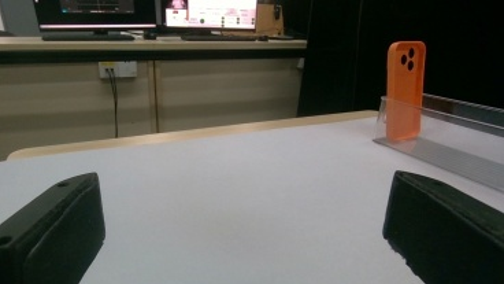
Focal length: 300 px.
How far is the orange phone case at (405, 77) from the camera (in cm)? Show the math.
True size ≈ 15.2 cm
Edges: (403, 139), (407, 42)
Size in the image = √((407 - 403)² + (139 - 42)²) = 97 px
Depth = focal length · true size / size in the image = 300 · 15.2 / 97 = 47.0 cm
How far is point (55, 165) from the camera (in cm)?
38.5
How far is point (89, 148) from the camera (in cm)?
48.4
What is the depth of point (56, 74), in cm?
128.8
